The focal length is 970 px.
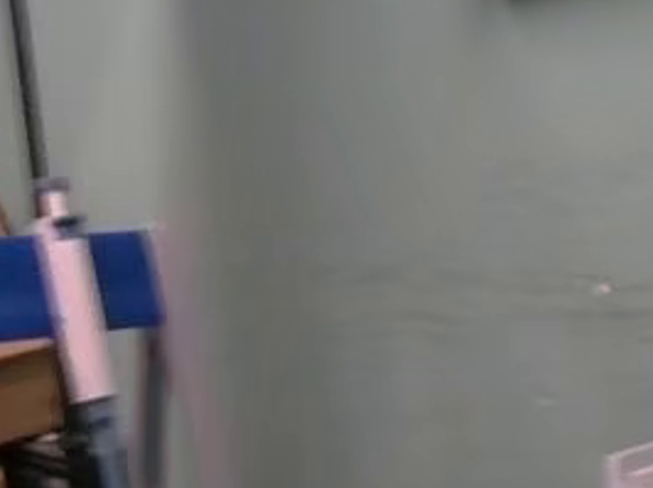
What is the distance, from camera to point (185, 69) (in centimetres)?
144.5

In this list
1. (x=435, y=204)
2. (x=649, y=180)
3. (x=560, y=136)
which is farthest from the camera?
(x=435, y=204)

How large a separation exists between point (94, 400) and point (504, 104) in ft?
1.575

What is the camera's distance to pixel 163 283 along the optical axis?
0.696m

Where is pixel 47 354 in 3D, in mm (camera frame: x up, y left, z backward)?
(-206, 496, -1844)

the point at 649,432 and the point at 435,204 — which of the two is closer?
the point at 649,432

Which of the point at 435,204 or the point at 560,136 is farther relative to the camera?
the point at 435,204

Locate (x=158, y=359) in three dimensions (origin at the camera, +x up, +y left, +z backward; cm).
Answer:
(-8.5, 11.8, -71.9)

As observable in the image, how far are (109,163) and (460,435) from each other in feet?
3.030

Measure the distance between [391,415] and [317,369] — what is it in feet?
0.515

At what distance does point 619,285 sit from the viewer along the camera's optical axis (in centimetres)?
80.9

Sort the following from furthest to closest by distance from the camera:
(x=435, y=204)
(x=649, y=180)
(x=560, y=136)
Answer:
1. (x=435, y=204)
2. (x=560, y=136)
3. (x=649, y=180)

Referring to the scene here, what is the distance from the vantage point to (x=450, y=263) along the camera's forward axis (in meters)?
0.998

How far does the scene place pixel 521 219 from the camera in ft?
2.974

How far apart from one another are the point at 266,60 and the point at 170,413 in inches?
24.60

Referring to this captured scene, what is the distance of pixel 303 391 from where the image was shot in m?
1.272

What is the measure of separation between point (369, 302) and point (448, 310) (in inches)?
5.64

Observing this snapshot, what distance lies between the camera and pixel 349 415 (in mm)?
1187

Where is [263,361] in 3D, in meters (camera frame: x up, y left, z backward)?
(-0.164, 0.083, -1.353)

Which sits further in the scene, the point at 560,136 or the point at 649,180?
the point at 560,136

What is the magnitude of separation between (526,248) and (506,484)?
0.806 feet

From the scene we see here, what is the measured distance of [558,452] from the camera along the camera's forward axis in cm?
88.8

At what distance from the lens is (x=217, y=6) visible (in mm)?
1351
